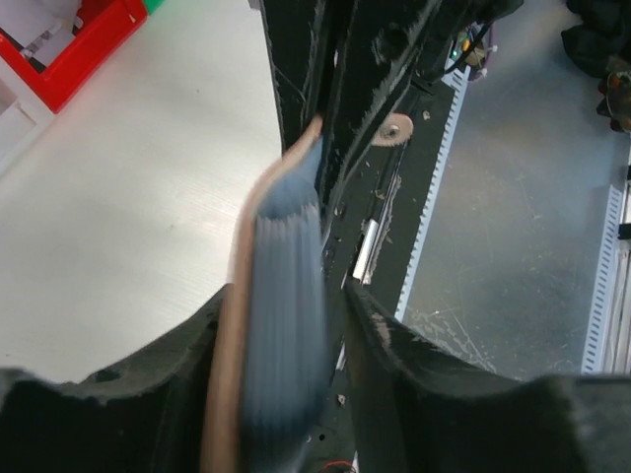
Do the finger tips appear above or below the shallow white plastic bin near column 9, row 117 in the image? below
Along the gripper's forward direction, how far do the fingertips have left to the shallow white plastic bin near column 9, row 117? 178mm
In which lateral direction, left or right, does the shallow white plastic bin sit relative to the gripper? left
